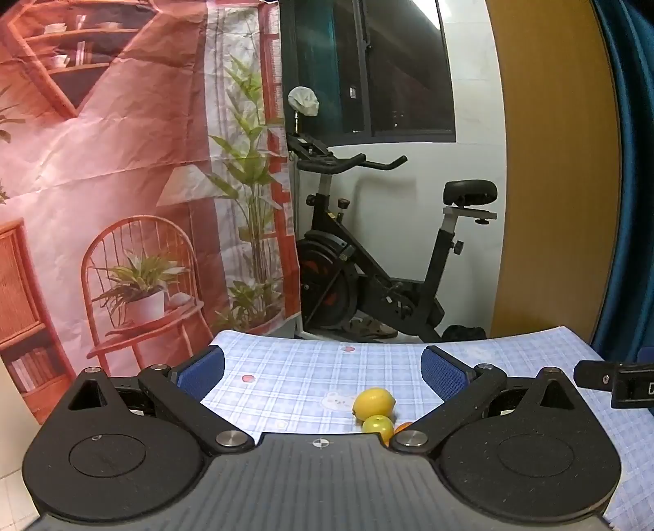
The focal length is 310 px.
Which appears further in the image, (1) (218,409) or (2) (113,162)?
(2) (113,162)

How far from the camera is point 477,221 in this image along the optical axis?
983 mm

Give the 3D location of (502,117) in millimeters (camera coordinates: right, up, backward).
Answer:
(776, 668, -1014)

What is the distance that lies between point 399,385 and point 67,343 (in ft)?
2.851

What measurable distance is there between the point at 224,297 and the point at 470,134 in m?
1.228

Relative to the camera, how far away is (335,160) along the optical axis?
1.096m

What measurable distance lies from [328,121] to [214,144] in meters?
0.954

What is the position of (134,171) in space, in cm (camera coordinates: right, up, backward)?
(-54.4, 29.8, -73.7)

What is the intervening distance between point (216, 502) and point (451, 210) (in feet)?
3.683

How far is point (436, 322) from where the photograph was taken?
1230 millimetres

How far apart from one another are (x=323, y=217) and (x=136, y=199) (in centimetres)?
82.1

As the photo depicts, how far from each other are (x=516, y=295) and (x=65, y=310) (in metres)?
1.217

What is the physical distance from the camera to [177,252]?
0.913 m

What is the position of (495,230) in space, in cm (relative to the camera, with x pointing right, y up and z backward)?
(78.3, 19.1, -120.9)

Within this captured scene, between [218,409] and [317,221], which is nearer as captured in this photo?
[218,409]

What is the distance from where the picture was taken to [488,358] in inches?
21.71

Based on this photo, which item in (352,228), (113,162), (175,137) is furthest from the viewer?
(352,228)

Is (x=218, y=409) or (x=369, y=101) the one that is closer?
(x=218, y=409)

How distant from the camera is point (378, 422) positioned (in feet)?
1.271

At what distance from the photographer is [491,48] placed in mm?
900

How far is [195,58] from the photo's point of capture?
0.788 metres

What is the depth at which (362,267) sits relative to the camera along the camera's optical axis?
4.331ft

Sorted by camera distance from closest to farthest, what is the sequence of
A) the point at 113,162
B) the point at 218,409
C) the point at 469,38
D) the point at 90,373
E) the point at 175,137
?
the point at 90,373 < the point at 218,409 < the point at 113,162 < the point at 175,137 < the point at 469,38
